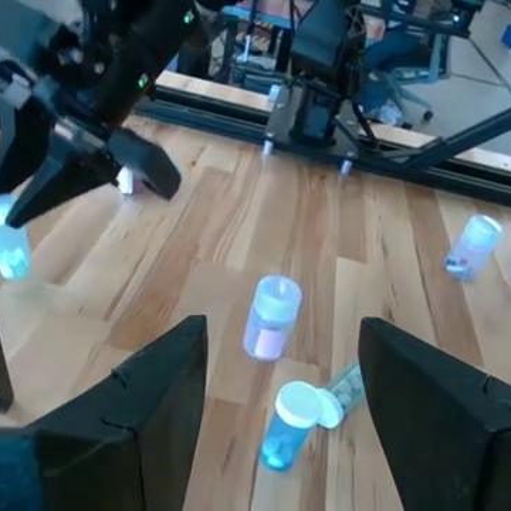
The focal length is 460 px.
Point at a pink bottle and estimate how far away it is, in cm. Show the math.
Position in the image: (271, 315)
Edges: (248, 311), (294, 324)
Apparent size = √((294 − 248)² + (324 − 311)²) = 48 px
Real size ≈ 3.4 cm
Depth = focal length × real size ÷ apparent size = 460 × 3.4 ÷ 48 = 32.6 cm
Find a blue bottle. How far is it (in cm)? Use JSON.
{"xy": [290, 420], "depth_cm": 25.1}
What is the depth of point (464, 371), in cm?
7.7
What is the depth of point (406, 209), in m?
0.567
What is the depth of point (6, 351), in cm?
32.1
